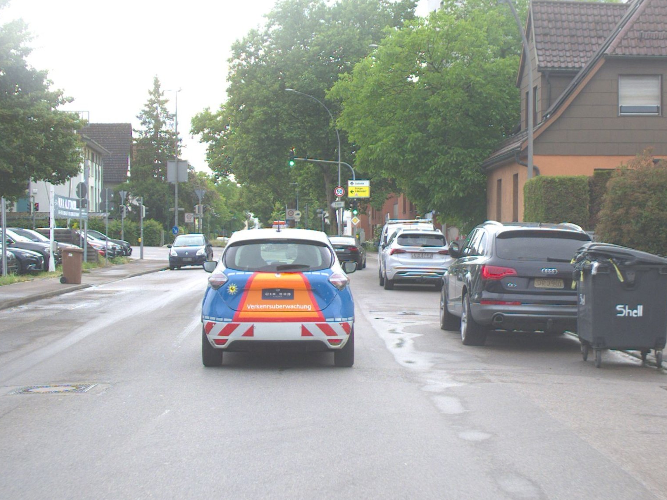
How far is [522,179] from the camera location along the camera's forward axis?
46582 mm

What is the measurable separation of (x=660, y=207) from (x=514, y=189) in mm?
14754

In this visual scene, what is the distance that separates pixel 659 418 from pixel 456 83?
3838cm

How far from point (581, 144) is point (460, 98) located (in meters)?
8.49

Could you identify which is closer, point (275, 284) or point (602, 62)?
point (275, 284)

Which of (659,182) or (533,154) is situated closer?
(659,182)

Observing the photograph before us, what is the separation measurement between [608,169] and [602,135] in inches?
37.7

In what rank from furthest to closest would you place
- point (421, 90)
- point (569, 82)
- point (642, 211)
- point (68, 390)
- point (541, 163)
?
1. point (421, 90)
2. point (569, 82)
3. point (541, 163)
4. point (642, 211)
5. point (68, 390)

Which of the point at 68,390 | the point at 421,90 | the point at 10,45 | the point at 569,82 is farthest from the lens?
the point at 421,90

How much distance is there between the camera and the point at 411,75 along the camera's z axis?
169ft

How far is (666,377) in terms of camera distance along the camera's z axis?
17.3 metres

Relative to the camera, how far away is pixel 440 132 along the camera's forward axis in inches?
2091

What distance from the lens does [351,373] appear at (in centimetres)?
1638

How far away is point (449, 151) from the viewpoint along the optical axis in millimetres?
51428

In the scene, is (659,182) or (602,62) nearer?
(659,182)

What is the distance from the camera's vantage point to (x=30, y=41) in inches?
1237

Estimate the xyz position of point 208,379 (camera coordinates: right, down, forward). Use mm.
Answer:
(-1315, 1355, 15923)

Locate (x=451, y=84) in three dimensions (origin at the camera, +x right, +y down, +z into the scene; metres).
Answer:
(3.98, -5.56, 51.18)

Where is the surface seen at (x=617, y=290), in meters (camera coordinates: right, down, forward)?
(3.33, 0.47, 17.74)

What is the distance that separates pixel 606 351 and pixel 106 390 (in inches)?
242

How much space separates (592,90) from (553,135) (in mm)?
1650

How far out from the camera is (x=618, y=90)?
42377 millimetres

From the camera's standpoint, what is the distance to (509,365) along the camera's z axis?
18.4m
